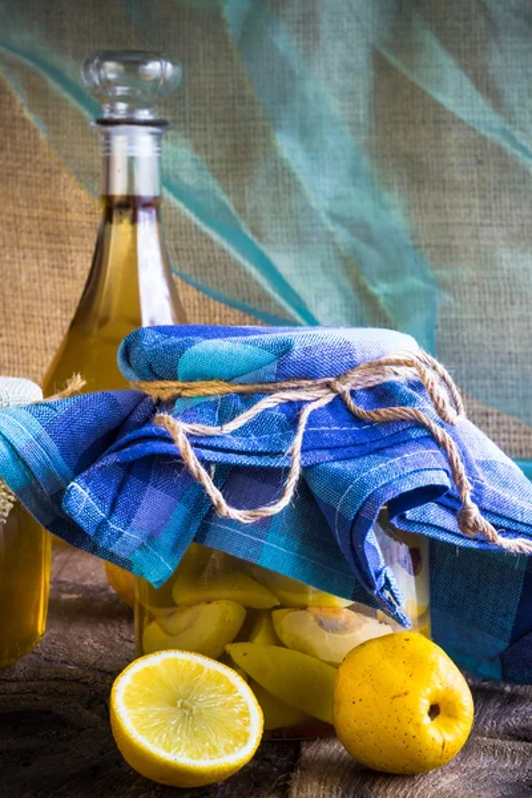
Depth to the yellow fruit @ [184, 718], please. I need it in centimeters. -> 61.1 centimeters.
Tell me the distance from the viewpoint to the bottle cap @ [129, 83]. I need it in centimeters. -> 85.7 centimeters.
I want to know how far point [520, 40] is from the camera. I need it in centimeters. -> 102.5 centimeters.
